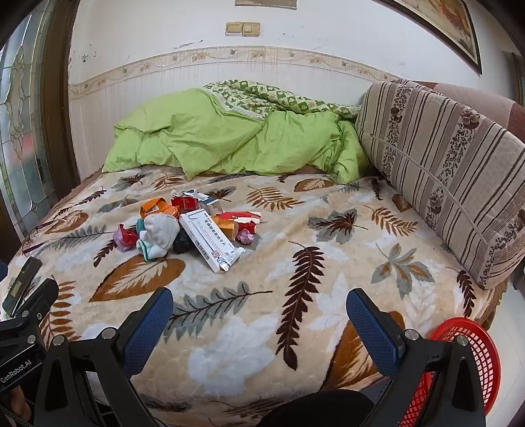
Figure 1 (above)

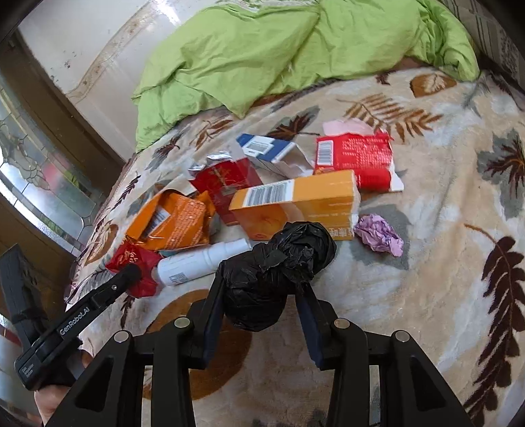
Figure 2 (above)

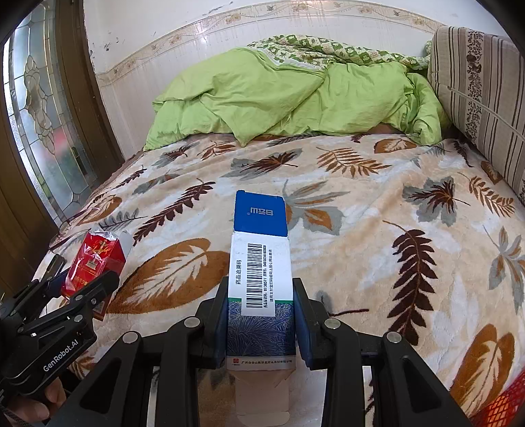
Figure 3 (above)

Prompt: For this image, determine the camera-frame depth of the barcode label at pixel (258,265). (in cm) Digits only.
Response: 10.9

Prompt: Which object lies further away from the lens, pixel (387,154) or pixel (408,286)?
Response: pixel (387,154)

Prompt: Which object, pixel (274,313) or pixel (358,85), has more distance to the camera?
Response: pixel (358,85)

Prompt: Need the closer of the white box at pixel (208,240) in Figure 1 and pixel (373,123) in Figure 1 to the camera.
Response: white box at pixel (208,240) in Figure 1

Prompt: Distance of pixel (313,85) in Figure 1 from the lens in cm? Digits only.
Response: 93.7

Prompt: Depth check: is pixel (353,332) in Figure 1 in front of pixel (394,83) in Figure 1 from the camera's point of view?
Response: Yes

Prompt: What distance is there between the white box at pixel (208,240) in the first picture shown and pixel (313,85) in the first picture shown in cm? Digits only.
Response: 101.0

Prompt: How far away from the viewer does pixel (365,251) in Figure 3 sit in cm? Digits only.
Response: 21.1

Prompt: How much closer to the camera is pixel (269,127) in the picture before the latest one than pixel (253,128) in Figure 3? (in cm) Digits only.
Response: 22.8

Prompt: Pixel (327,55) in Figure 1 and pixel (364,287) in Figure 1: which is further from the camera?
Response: pixel (327,55) in Figure 1

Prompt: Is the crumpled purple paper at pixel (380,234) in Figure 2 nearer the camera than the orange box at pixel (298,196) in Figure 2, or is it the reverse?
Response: crumpled purple paper

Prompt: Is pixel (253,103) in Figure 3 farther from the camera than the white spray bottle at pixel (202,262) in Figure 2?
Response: Yes

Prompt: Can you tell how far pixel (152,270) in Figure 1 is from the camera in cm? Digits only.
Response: 30.8

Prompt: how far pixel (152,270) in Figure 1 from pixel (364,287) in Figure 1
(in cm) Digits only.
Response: 35.0

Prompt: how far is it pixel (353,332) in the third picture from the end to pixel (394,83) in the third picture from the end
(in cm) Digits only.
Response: 75.0

